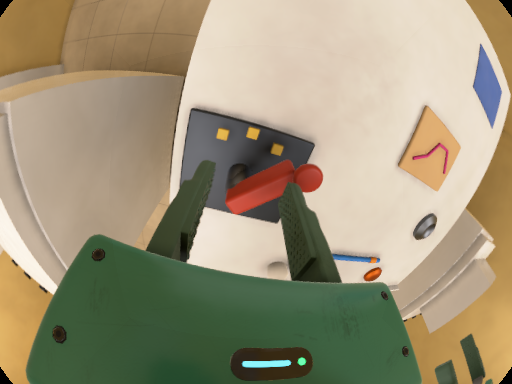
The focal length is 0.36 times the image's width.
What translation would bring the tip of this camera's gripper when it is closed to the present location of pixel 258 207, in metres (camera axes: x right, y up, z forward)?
(0.009, -0.032, 0.110)

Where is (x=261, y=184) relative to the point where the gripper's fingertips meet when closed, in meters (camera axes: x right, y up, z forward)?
(0.010, -0.004, 0.016)

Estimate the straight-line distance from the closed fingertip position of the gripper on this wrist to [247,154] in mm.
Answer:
76

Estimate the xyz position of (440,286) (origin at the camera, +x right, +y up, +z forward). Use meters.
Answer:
(0.864, -0.442, 0.482)

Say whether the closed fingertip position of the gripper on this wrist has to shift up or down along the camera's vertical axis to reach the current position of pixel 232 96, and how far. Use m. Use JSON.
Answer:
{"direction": "up", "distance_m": 0.093}

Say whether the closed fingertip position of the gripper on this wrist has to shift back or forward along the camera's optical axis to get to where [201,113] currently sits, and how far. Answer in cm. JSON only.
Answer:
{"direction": "forward", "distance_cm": 4.0}

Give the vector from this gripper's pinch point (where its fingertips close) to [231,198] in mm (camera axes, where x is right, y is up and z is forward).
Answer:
(-17, -16, 23)

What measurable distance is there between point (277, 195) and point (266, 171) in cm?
2.6

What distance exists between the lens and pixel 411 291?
2.051 feet

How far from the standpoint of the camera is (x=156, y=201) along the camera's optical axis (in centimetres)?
100.0

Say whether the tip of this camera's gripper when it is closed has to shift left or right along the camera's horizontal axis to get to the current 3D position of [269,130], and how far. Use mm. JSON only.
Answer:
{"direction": "right", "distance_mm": 20}

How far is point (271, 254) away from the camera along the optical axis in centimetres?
32.5

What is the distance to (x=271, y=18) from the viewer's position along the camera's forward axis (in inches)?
5.32

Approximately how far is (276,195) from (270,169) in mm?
26

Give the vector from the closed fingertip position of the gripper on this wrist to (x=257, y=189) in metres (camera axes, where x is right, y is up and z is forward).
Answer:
(0.007, -0.008, 0.017)

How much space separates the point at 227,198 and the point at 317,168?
3.32 inches

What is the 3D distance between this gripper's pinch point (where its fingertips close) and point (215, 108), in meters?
0.102

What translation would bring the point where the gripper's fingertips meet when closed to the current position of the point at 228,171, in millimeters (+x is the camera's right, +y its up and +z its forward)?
(-27, 14, 72)

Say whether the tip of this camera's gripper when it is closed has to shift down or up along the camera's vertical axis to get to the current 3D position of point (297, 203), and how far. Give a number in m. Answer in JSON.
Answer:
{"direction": "down", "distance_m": 0.018}

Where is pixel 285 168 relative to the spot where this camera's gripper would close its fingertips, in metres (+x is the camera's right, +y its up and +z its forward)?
(0.031, 0.010, 0.016)
